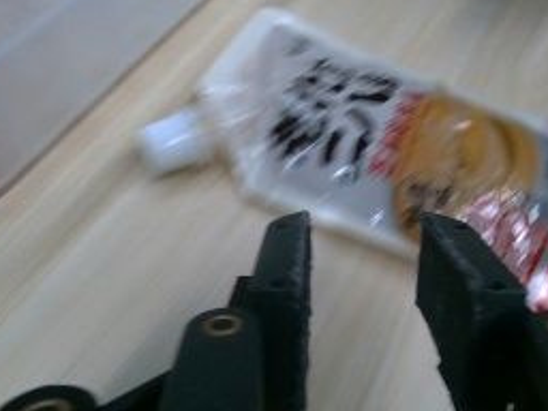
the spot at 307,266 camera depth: 92 mm
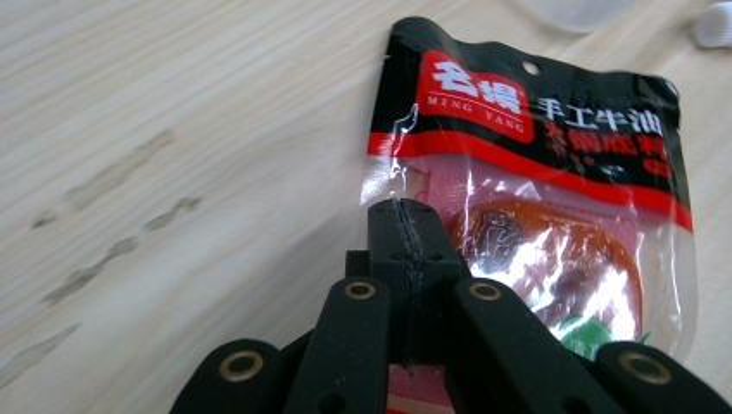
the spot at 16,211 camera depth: 120 mm
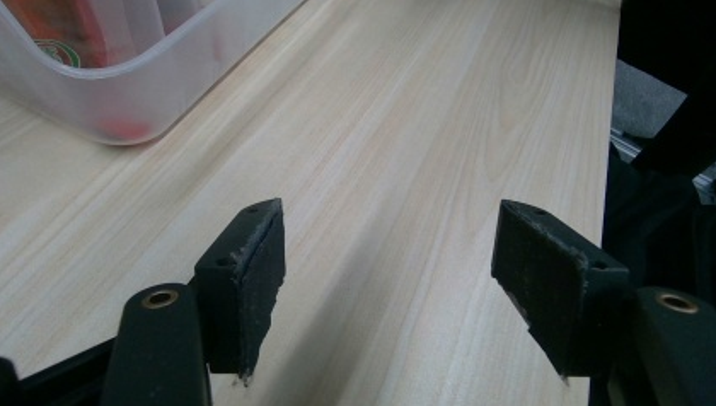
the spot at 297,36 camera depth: 228 mm
